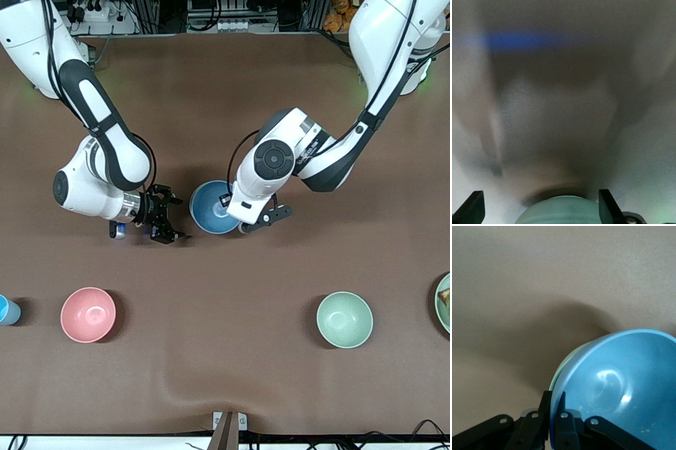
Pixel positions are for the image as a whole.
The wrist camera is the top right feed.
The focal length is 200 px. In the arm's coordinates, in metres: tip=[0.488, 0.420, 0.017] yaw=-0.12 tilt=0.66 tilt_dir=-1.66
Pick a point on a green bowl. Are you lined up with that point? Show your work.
Green bowl: pixel (554, 221)
Going straight down, the gripper lands at: (542, 174)
Offset right in the picture ≈ 0.010 m
Offset up in the picture ≈ -0.013 m
Picture right, in the arm's axes = (cos(yaw), sin(yaw)) = (cos(-0.12), sin(-0.12)) = (0.993, -0.120)
Picture up, in the arm's axes = (-sin(yaw), cos(yaw)) = (0.120, 0.993)
Move = offset right × picture right + offset up × picture up = 0.010 × (0.993, -0.120) + (-0.013) × (0.120, 0.993) = (0.008, -0.014) m
Goal = tip + move = (0.488, 0.420) + (0.008, -0.014) = (0.496, 0.406) m
Length of the move = √(0.008² + (-0.014)²) = 0.016 m
Lined up (within 0.02 m)? 0.016 < 0.02, so yes
